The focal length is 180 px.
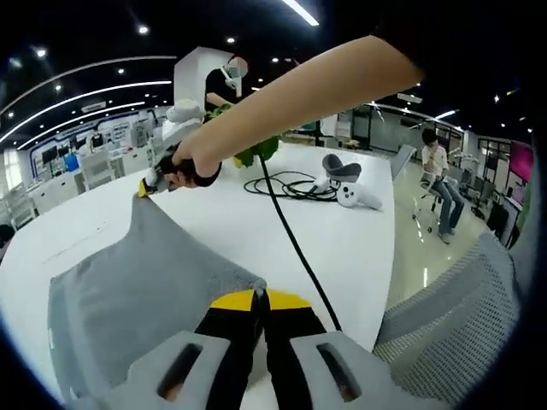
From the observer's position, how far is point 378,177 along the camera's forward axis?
2.535ft

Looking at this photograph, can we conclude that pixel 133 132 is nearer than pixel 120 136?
Yes

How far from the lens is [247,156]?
576 millimetres

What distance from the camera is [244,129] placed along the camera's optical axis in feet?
0.58

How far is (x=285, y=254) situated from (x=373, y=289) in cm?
16.0

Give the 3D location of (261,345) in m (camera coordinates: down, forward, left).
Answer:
(0.150, 0.157, 0.008)

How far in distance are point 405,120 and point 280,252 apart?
687.3 centimetres

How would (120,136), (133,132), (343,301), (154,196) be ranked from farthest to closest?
1. (120,136)
2. (133,132)
3. (154,196)
4. (343,301)

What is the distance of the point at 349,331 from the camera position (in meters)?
0.17

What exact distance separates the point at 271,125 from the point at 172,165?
163mm

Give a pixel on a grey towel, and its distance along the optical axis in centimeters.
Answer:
[137,282], 21.4 centimeters

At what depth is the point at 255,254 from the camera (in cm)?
30.2

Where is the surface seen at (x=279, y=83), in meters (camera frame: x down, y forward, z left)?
(-0.125, 0.150, -0.011)

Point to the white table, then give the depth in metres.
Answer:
[333,231], 0.367 metres

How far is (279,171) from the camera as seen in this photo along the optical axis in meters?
0.76

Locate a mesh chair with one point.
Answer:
[452,332]

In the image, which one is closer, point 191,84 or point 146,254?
point 146,254

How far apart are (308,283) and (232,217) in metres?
0.24

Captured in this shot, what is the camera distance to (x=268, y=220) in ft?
1.31

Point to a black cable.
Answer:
(296, 248)

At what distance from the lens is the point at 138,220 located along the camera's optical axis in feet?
0.95
